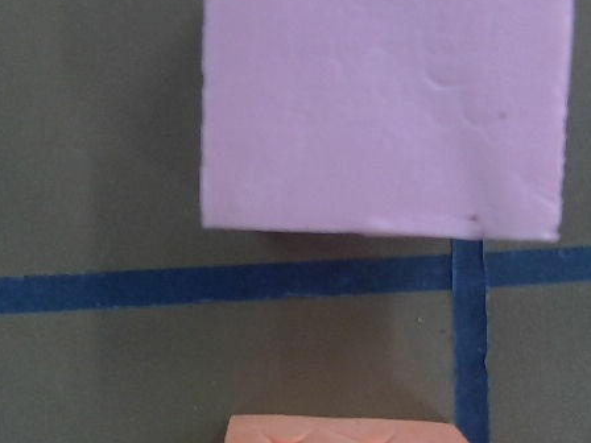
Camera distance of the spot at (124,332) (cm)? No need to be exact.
16
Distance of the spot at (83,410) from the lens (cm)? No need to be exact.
16
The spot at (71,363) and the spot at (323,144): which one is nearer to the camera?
spot at (323,144)
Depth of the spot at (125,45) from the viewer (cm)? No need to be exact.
16
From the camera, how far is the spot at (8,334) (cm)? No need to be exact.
16
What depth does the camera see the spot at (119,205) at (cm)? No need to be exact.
16
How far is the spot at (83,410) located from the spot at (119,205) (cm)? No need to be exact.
6
